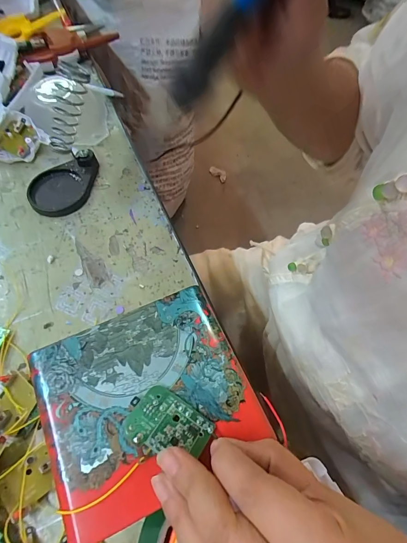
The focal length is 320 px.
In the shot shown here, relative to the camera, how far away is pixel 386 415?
224mm

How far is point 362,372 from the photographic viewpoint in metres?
0.238

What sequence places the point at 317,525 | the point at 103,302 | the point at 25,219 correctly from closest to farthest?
the point at 317,525 < the point at 103,302 < the point at 25,219

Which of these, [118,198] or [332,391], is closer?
[332,391]

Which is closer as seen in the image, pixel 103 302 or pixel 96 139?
pixel 103 302

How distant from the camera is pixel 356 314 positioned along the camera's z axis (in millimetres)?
227

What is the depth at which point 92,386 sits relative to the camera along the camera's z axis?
18.6cm

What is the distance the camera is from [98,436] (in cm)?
17.4

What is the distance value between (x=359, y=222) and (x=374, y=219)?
0.010m

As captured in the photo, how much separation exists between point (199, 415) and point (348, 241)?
0.518 ft

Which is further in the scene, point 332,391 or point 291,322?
point 291,322

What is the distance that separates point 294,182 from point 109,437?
130.0cm

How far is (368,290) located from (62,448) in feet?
0.684

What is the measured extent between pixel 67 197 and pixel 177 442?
30.1 centimetres

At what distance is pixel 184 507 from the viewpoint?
14.2 cm

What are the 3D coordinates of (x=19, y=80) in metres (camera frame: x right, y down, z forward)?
(-0.254, -0.264, 0.436)

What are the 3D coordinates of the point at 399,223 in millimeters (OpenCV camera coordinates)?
(121, -30, 196)

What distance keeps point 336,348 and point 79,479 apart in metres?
0.207

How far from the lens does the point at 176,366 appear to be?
19.2cm

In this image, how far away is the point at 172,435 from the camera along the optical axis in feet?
0.549

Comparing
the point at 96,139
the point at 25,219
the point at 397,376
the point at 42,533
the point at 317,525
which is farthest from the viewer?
the point at 96,139

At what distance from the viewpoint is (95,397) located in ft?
0.601

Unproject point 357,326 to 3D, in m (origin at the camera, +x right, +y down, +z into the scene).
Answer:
(0.112, 0.040, 0.229)
